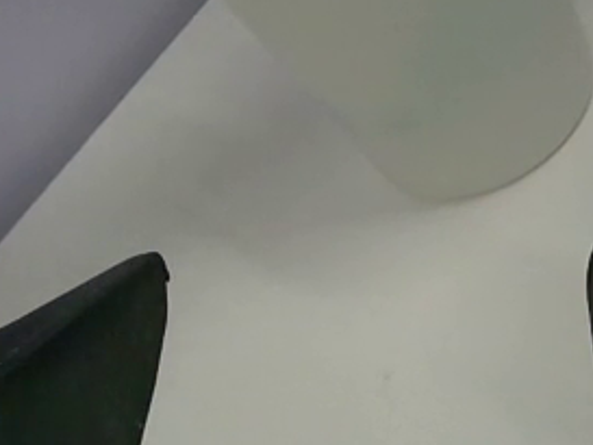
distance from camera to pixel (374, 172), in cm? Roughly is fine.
The depth is 57 centimetres.
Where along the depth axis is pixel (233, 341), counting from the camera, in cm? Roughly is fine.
Its depth is about 56 centimetres.
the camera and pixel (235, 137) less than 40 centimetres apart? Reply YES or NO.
NO
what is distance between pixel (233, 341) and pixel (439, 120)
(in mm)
199 millimetres or so.
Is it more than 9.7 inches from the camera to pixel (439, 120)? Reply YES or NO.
YES
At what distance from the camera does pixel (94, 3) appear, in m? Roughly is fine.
The depth is 0.81 metres.
